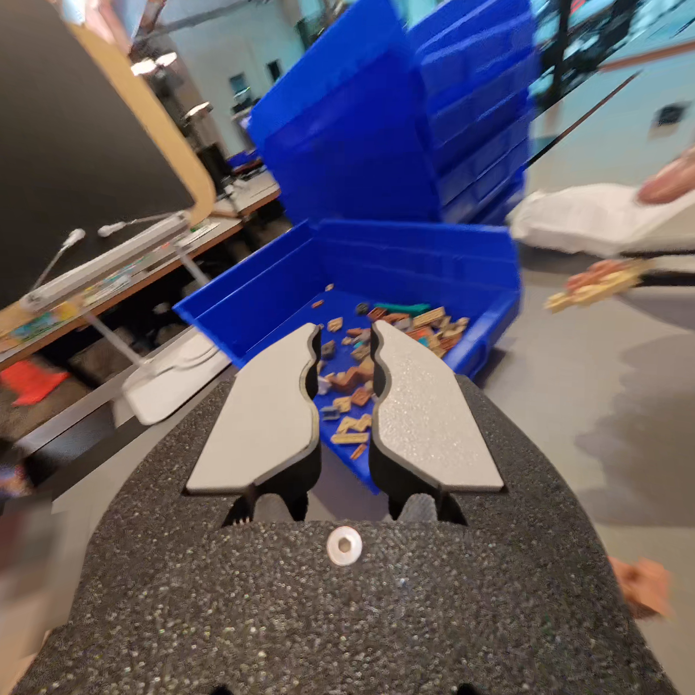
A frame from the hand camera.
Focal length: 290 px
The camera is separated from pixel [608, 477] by 181 mm.
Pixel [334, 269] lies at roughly 427 mm from the camera.
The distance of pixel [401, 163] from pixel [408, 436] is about 292 mm.
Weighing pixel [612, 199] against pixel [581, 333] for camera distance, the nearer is pixel [581, 333].
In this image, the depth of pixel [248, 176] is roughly 3375 mm.
